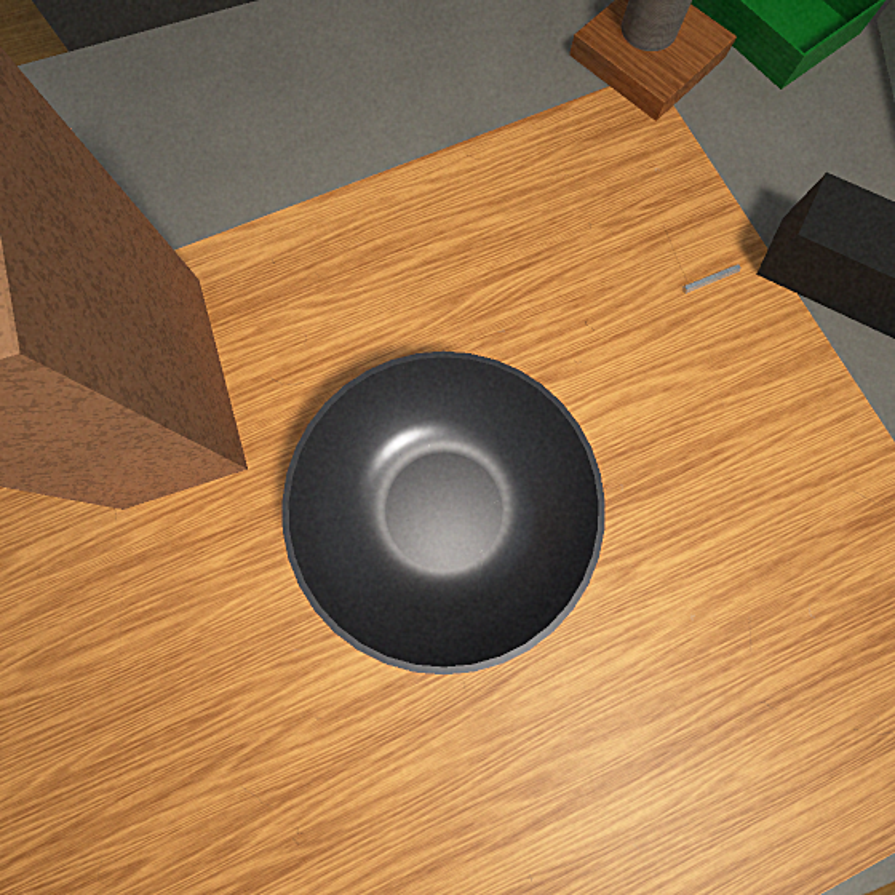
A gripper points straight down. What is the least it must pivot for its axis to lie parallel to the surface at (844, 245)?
Around 89°
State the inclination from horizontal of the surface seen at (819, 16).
Around 0°
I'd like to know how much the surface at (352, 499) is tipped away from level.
Around 34°
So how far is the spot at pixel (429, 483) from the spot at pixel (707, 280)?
Around 7.6 in
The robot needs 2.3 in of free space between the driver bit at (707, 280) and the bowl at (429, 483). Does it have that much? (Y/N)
Y
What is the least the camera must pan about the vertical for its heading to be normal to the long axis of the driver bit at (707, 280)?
Around 23°
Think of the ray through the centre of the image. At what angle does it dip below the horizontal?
Around 77°
